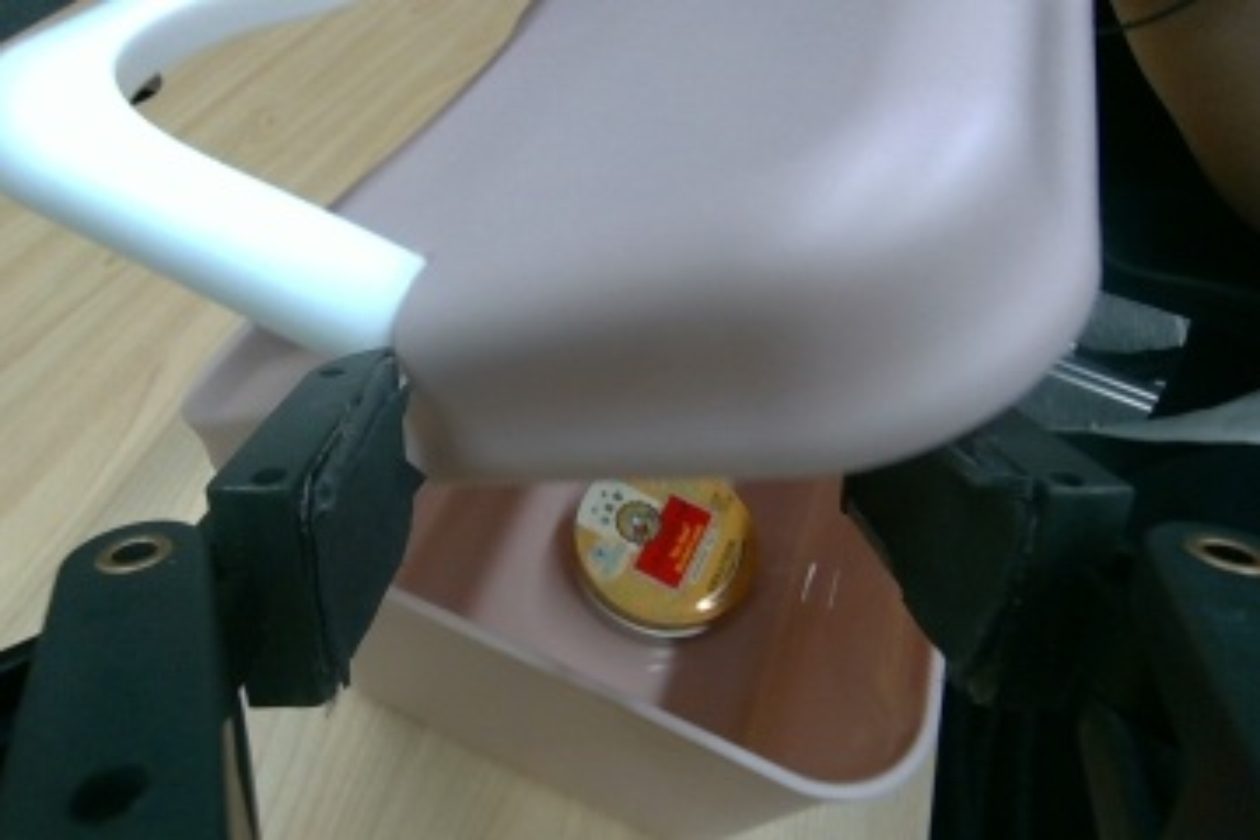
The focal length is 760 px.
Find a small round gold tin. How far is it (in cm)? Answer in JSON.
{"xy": [666, 540], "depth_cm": 28.8}
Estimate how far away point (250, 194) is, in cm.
11.1
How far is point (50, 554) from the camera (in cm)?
28.4
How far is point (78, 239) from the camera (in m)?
0.377
